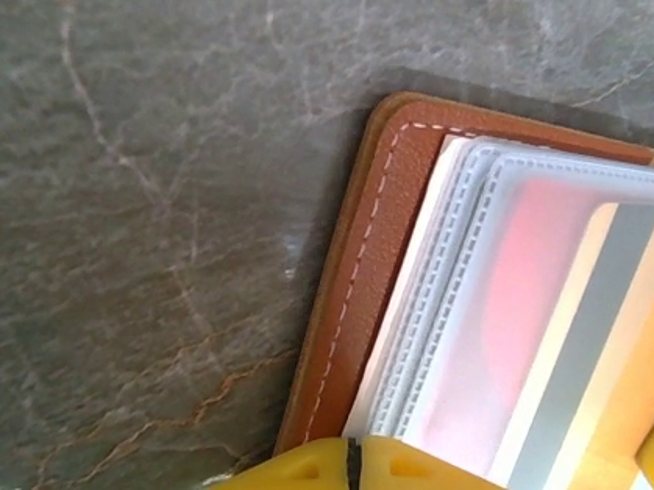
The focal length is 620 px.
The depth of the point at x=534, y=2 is 0.080 m.
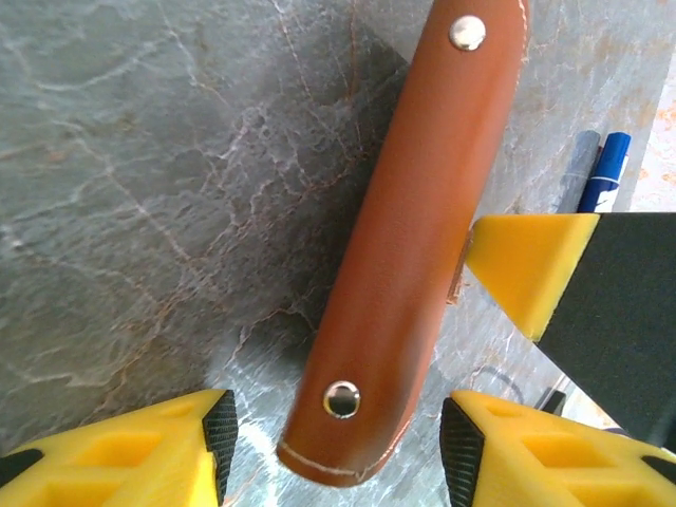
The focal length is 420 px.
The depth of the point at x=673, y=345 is 0.092 m.
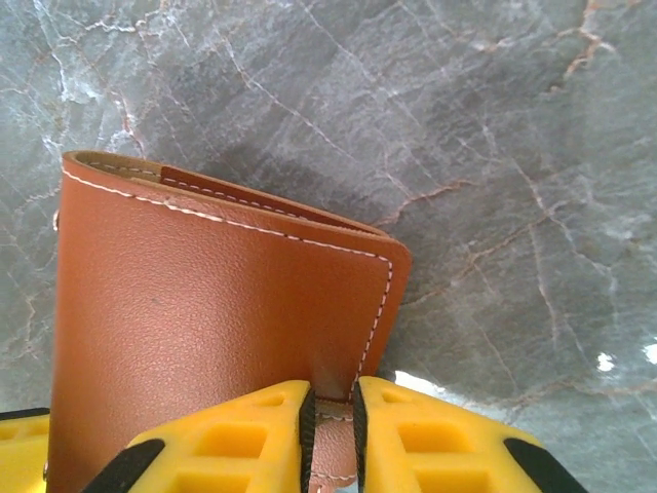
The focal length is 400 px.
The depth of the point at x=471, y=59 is 0.077 m.
